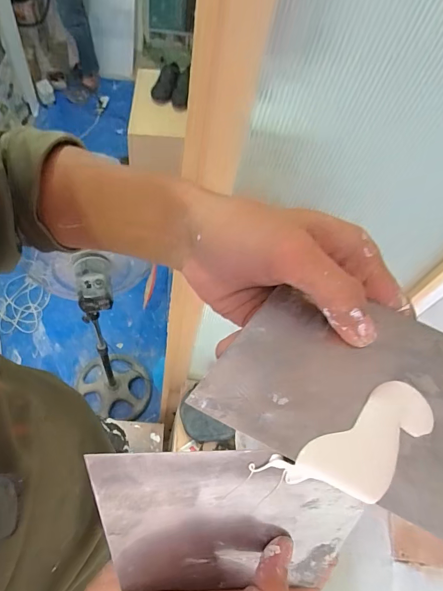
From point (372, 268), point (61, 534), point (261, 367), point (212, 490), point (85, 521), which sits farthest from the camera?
point (85, 521)

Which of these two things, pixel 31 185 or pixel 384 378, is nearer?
pixel 384 378

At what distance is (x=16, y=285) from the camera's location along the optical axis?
7.691 feet

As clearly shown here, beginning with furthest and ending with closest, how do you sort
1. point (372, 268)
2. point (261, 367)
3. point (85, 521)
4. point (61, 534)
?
point (85, 521) > point (61, 534) > point (372, 268) > point (261, 367)

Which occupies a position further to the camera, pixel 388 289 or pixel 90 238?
pixel 90 238

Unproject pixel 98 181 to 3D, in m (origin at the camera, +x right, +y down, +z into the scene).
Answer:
(-0.096, -0.080, 0.309)

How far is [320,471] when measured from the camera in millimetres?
165

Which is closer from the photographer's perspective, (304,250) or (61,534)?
(304,250)

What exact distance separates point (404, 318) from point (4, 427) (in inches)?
10.66

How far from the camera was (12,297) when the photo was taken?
2.33m

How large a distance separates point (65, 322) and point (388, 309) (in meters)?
2.46

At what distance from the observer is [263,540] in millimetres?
183

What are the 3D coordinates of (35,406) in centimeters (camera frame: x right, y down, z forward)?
(-19.1, 11.3, 35.3)

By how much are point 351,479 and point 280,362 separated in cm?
6.1

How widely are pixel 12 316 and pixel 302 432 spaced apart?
2527 mm

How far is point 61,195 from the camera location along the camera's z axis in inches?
12.53

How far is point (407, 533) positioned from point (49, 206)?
764mm

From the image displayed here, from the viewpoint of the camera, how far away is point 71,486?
1.067ft

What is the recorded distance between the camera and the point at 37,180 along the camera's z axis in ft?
1.05

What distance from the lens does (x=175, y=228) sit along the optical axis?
242 mm

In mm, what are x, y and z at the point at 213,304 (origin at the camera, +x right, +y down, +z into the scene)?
(-7, 9, 242)

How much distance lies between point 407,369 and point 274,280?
7.8 centimetres

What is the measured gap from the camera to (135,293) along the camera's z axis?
2.52 meters
